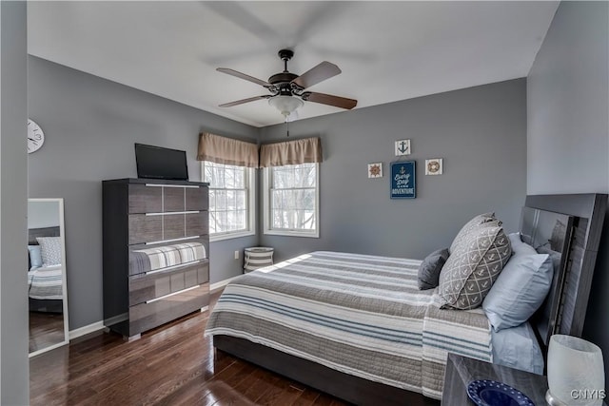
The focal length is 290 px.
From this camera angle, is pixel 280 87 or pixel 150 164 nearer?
pixel 280 87

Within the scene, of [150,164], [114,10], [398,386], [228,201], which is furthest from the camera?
[228,201]

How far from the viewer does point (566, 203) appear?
1.47 m

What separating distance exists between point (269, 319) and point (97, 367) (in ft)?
4.75

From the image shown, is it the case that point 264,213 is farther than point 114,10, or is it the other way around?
point 264,213

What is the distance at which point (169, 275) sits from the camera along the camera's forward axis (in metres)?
3.08

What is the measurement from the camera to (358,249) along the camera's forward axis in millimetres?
4070

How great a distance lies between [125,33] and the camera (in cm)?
219

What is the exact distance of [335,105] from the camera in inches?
105

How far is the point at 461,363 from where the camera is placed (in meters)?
1.21

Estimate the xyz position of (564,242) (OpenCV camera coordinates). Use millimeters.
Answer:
(1185, 182, 1330)

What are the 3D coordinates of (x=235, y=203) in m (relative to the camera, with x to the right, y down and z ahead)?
(-1.10, 0.02, 4.64)

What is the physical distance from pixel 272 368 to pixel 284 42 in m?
2.50

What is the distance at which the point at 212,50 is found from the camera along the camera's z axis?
2.46 m

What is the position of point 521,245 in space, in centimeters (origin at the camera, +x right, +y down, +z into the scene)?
(134, 26, 180)

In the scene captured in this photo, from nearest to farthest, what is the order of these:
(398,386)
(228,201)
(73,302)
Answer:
1. (398,386)
2. (73,302)
3. (228,201)

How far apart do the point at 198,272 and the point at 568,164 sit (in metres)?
3.41

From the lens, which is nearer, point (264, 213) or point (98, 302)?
point (98, 302)

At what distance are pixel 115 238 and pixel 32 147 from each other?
3.32 feet

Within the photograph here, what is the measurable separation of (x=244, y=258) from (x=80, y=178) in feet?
8.10

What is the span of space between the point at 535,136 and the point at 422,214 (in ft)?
4.55

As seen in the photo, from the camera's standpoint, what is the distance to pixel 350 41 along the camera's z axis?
2.33 metres

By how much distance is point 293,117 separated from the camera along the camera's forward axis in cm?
275
